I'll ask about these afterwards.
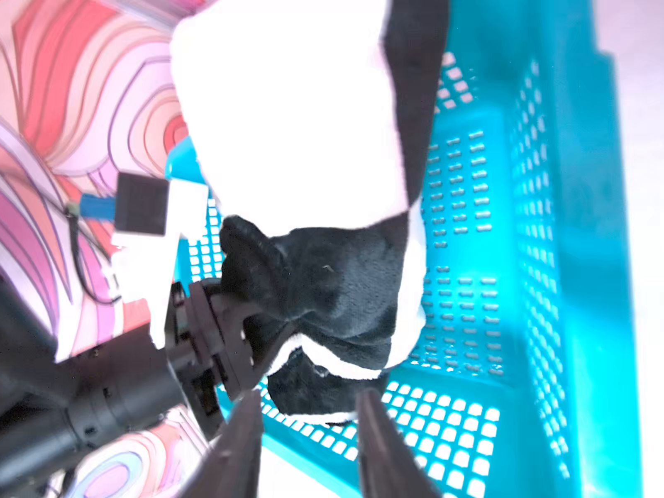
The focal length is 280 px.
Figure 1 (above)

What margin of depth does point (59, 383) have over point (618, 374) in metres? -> about 0.059 m
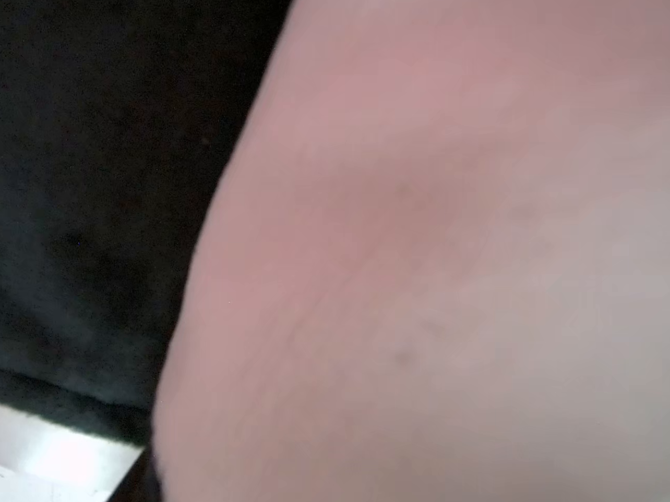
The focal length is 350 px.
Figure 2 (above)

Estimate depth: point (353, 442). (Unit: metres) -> about 0.082 m
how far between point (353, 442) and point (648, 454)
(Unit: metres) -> about 0.080 m
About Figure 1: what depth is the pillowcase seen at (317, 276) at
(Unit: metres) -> about 0.162 m
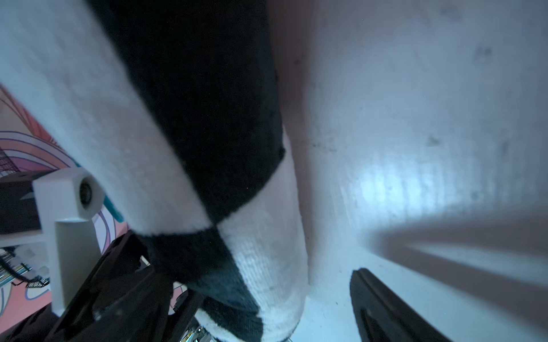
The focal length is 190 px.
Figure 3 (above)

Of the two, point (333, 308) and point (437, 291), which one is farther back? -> point (333, 308)
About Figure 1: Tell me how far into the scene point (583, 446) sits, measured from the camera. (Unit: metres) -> about 0.104 m
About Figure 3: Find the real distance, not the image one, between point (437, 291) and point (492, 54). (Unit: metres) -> about 0.088 m
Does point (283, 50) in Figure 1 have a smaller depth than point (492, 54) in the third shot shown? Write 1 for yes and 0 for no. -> 0
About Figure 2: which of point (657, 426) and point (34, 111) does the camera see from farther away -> point (657, 426)
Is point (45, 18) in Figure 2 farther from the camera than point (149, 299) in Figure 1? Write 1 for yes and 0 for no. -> 0
